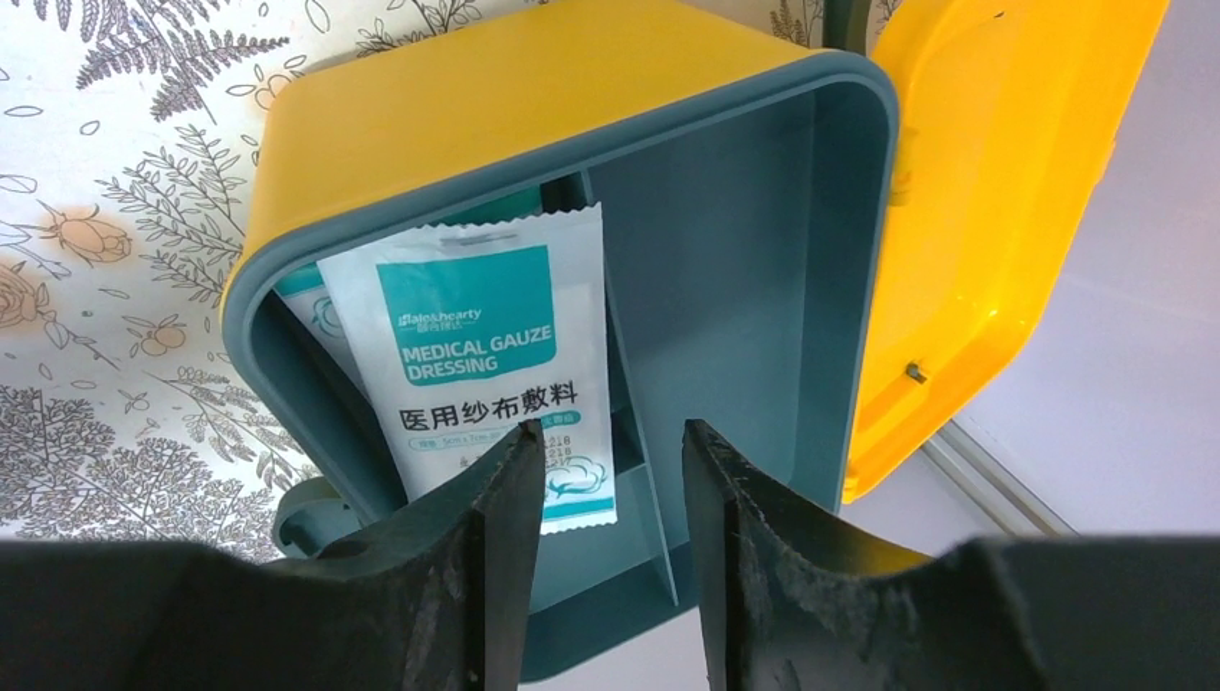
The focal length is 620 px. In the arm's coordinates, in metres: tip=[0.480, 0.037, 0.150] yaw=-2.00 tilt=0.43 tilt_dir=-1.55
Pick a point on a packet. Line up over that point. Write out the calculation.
Packet: pixel (472, 301)
Spot straight below the gripper: (585, 380)
Error right in the picture ≈ -0.024 m
Error up in the picture ≈ 0.029 m
Picture right, in the arm's axes = (cos(yaw), sin(yaw)) = (cos(-2.00), sin(-2.00)) = (-0.416, -0.909)
Picture up, in the arm's axes = (-sin(yaw), cos(yaw)) = (0.909, -0.416)
Move = error right × picture right + error up × picture up = -0.024 × (-0.416, -0.909) + 0.029 × (0.909, -0.416) = (0.036, 0.010) m
New position = tip + move = (0.480, 0.037) + (0.036, 0.010) = (0.516, 0.047) m
Length of the move = √(0.036² + 0.010²) = 0.037 m
Lined up before moving (within 0.02 m)? 0.037 ≥ 0.02, so no
